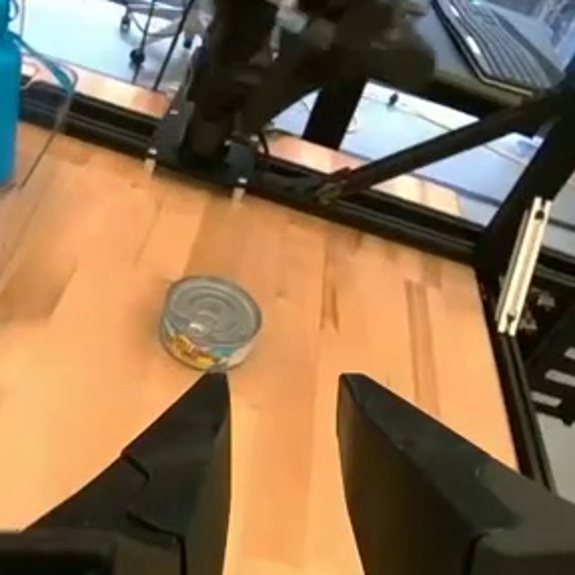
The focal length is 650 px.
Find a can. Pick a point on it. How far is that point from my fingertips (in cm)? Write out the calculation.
Where the fingertips would meet: at (276, 404), depth ≈ 11.0 cm
Can: at (211, 319), depth ≈ 55.7 cm
Ahead = object depth - fingertip depth = 55.7 - 11.0 = 44.7 cm
Right of the fingertips ≈ -1.5 cm
Down from the fingertips ≈ 0.5 cm
Total distance = sqrt(ahead^2 + right^2 + down^2) = sqrt(44.7^2 + (-1.5)^2 + 0.5^2) = 44.7 cm
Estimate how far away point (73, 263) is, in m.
0.595
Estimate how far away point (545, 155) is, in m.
0.757
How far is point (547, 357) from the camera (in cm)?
88.8
